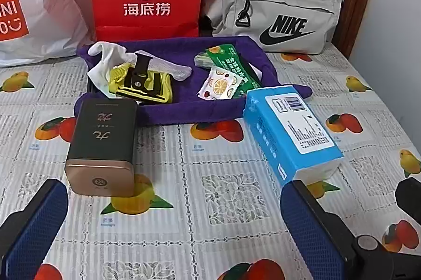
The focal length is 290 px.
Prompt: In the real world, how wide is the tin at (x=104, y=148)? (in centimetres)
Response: 7.8 cm.

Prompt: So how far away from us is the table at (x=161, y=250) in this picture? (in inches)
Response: 11.7 in.

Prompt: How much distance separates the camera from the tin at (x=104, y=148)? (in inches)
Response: 13.0 in.

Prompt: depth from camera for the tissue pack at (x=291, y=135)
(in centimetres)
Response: 36.7 cm.

